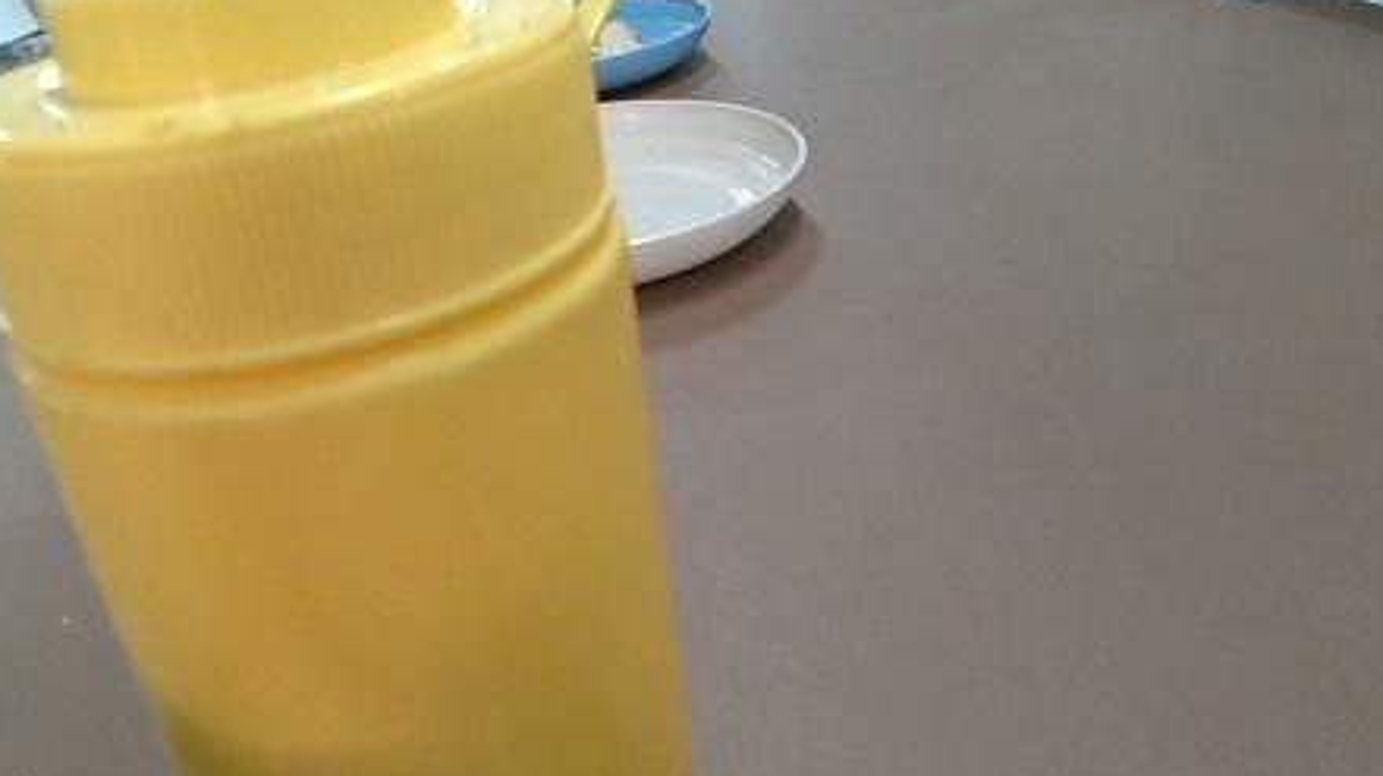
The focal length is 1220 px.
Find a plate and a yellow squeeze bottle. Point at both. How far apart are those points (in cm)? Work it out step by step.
Plate: at (705, 171), depth ≈ 54.2 cm
Yellow squeeze bottle: at (293, 224), depth ≈ 9.3 cm
Difference across the image ≈ 12.4 cm
Depth difference = 54.2 − 9.3 = 44.9 cm
Distance = √(difference across the image² + depth difference²) = √(12.4² + 44.9²) = 46.6 cm
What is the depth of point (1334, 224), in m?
0.41
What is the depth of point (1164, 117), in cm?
53.5
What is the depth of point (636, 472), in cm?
12.4
